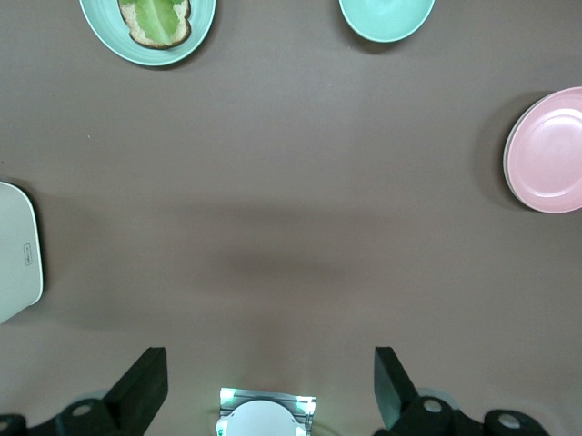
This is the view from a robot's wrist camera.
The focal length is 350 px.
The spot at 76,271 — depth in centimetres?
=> 64.7 cm.
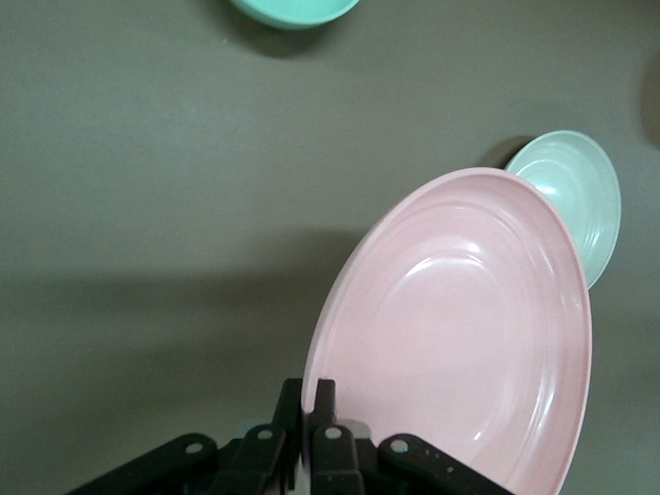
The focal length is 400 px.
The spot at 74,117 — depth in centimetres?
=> 28.3 cm.
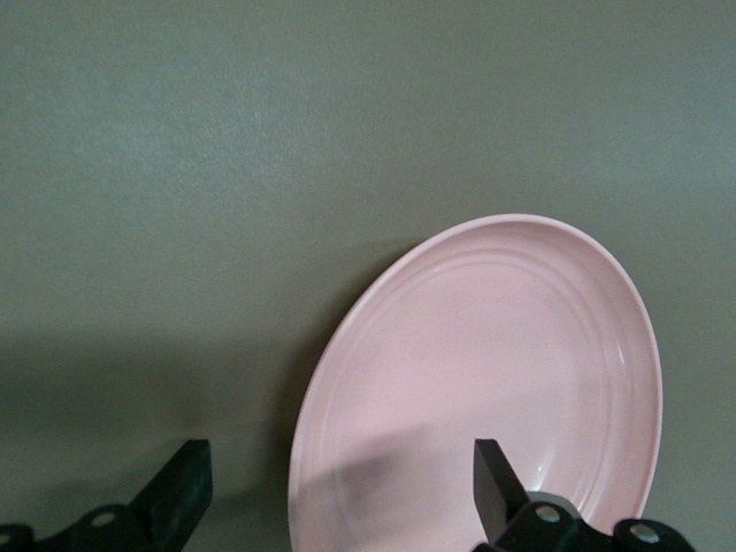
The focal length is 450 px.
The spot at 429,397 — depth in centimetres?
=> 19.5 cm.
